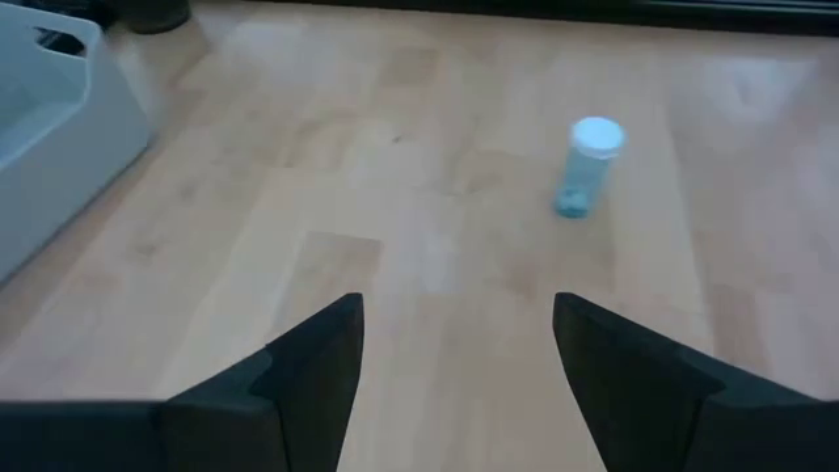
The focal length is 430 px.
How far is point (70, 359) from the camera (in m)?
0.228
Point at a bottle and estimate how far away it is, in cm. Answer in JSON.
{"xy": [595, 131], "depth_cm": 22.7}
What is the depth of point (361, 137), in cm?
32.2
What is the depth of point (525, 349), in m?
0.222
